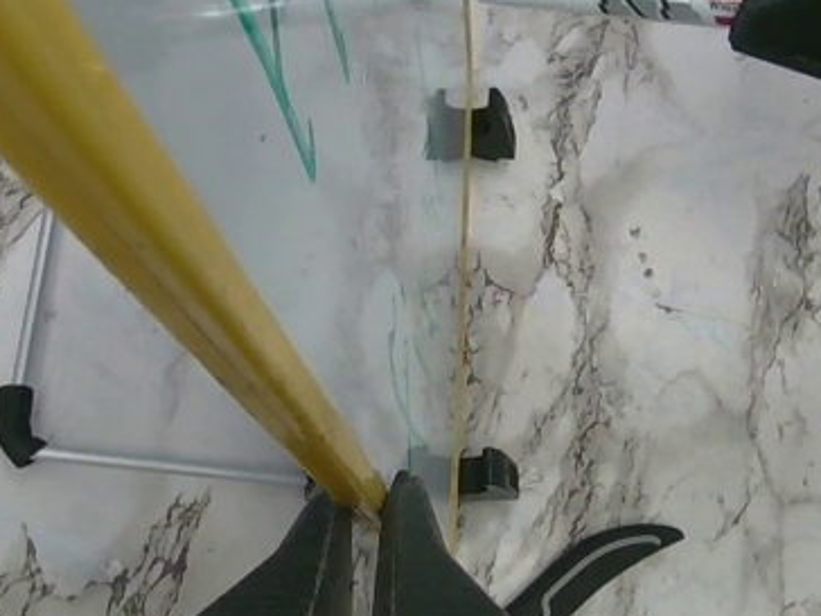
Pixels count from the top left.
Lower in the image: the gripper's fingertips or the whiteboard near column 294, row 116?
The gripper's fingertips.
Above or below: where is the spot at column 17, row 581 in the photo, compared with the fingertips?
Below.
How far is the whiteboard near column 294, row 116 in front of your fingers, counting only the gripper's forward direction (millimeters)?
12 millimeters.
